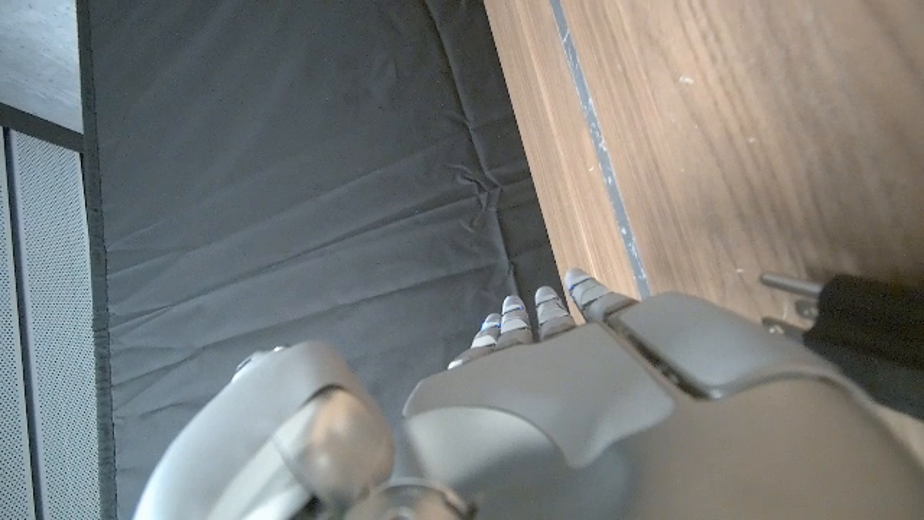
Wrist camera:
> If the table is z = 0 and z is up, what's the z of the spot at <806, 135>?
Its height is 0.000 meters.
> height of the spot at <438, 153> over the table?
Its height is 0.137 meters.
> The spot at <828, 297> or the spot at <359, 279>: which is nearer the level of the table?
The spot at <828, 297> is lower.
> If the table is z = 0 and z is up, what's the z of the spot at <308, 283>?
It's 0.404 meters up.
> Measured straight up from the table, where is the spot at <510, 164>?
It's 0.028 meters up.
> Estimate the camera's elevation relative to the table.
It's 0.107 meters up.
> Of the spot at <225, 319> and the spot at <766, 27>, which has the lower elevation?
It's the spot at <766, 27>.
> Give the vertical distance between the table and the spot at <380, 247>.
It's 0.267 meters up.
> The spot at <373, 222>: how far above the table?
It's 0.270 meters up.
